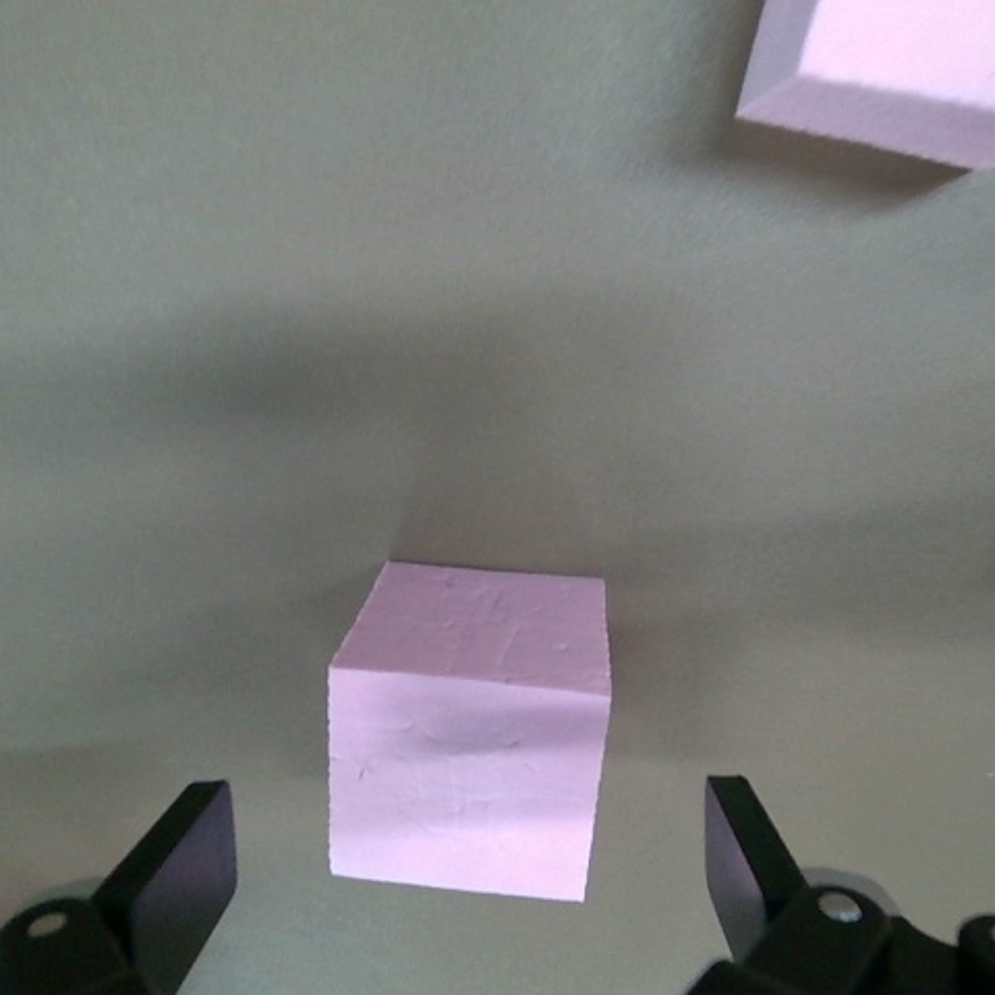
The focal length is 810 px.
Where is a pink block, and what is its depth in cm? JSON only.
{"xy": [469, 674], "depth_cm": 17.8}
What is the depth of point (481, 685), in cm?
17.7
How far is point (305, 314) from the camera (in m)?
0.208
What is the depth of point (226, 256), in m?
0.204
